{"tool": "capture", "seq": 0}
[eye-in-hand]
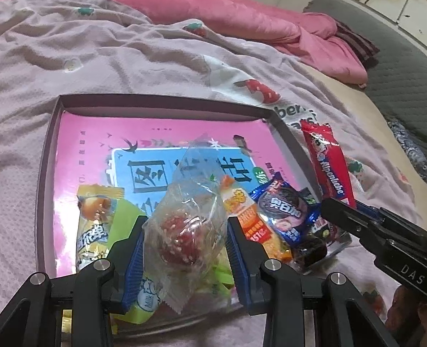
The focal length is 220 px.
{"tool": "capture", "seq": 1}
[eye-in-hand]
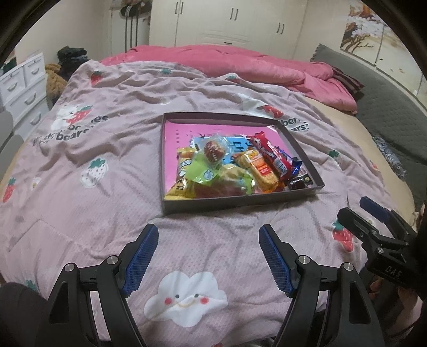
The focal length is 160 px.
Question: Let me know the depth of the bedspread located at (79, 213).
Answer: Around 18.8 centimeters

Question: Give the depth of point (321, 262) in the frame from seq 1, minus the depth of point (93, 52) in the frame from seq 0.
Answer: -8.5 centimeters

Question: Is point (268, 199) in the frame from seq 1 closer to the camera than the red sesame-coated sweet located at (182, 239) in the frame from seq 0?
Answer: No

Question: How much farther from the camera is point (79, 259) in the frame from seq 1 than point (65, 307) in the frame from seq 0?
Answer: 9.3 centimeters

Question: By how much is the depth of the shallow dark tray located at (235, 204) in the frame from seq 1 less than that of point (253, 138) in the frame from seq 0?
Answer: 6.9 centimeters

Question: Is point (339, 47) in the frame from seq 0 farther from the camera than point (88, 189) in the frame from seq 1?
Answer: Yes

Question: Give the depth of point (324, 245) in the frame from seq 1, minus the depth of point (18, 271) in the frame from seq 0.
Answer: 11.6 centimeters

